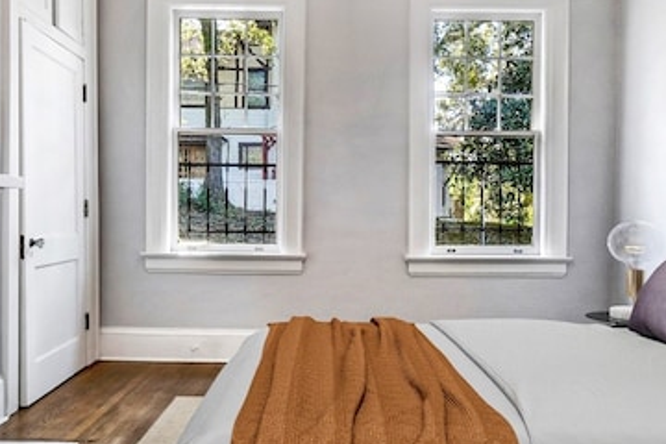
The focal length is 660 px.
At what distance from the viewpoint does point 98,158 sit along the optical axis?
4.35 meters

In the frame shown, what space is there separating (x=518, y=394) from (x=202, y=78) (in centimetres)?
348

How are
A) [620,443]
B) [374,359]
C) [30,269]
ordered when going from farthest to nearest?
1. [30,269]
2. [374,359]
3. [620,443]

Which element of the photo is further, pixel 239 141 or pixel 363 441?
pixel 239 141

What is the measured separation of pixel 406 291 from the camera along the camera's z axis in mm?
4381

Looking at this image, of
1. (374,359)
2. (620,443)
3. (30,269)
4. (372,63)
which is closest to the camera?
(620,443)

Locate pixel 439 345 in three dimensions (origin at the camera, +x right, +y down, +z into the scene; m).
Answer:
(0.36, 0.42, 2.22)

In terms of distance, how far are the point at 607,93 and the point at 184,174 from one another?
9.51 ft

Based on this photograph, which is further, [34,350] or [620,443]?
[34,350]

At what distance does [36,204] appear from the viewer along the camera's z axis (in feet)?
11.5

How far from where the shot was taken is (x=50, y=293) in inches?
145

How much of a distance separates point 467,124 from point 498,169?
370 mm

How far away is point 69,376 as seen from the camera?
391 cm

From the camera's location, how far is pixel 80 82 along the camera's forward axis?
13.4 feet

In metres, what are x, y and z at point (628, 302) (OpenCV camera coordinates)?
(1.84, 0.50, 4.09)

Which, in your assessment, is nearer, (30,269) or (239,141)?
(30,269)

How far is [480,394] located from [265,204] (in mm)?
2996

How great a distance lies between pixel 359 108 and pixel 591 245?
71.2 inches

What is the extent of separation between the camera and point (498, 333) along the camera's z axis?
226cm

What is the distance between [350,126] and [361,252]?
84 cm

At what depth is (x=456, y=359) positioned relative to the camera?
199cm

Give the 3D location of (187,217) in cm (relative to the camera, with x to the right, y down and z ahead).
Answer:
(-99, -3, 443)

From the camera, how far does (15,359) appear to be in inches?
129
